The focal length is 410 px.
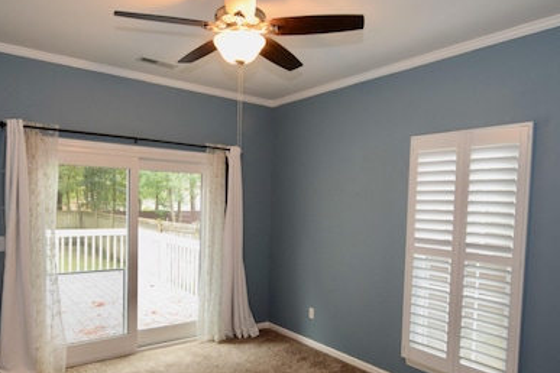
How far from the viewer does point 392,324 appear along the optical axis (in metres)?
3.54

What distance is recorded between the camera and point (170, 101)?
13.6 ft

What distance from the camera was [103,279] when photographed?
12.2ft

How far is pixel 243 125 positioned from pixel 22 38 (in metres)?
2.28

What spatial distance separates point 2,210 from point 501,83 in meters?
3.87

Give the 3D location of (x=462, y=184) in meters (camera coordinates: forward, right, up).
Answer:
(3.11, 1.31, 0.00)

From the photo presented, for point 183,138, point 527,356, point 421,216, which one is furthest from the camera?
point 183,138

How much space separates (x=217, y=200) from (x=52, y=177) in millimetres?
1621

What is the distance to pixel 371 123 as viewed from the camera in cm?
386

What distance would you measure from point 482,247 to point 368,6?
1792mm

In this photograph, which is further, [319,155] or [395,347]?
[319,155]

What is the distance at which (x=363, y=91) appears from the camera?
3.94 metres

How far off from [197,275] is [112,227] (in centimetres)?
109

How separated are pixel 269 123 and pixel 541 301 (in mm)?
3211

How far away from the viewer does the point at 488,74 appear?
10.2 feet

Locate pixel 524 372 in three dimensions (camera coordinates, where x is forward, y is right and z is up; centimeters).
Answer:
(277, 161, -124)

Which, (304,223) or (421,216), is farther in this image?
(304,223)

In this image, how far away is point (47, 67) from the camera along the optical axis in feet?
11.2

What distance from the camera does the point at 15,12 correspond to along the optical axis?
266 cm

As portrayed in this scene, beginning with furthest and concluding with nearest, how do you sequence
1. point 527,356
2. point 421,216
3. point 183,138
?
1. point 183,138
2. point 421,216
3. point 527,356

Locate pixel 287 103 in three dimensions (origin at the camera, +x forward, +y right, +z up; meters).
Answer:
(4.78, 0.06, 0.93)

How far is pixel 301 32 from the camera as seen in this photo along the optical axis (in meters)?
2.09

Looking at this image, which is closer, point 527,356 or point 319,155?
point 527,356
